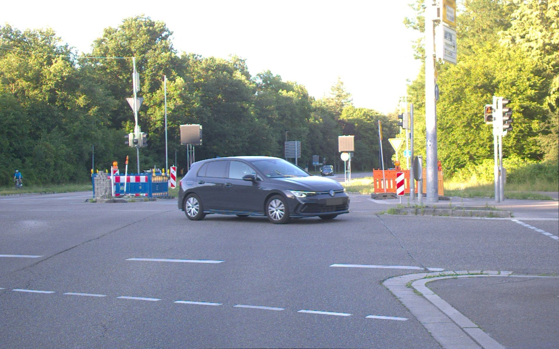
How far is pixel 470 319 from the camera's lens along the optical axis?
9.31 meters

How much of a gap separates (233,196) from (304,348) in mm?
14068

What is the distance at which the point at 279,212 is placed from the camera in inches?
829

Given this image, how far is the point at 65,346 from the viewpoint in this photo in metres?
7.98

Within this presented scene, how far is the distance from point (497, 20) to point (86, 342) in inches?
2831

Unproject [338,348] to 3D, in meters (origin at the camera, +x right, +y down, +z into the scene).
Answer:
(0.48, 1.39, 7.89)

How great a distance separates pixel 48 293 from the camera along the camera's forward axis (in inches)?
439

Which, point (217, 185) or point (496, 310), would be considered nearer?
point (496, 310)

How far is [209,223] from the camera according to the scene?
21775 mm

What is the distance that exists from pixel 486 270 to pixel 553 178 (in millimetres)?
37584

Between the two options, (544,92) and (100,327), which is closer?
(100,327)

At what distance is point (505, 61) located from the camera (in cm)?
6294

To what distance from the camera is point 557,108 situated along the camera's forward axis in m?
61.4

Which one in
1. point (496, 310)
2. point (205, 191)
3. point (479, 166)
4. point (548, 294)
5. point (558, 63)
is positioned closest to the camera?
point (496, 310)

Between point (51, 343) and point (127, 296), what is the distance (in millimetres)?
2682

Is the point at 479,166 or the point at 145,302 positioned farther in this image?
the point at 479,166

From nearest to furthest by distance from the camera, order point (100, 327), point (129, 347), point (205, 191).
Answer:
point (129, 347) < point (100, 327) < point (205, 191)

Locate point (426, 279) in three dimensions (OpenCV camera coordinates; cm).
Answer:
(182, 131, 1219)

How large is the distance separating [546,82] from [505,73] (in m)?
2.68

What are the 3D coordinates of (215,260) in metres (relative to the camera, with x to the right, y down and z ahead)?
(-0.90, 1.28, 14.35)

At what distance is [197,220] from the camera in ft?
75.0

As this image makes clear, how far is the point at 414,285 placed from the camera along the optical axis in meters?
11.6

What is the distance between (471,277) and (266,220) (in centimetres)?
923
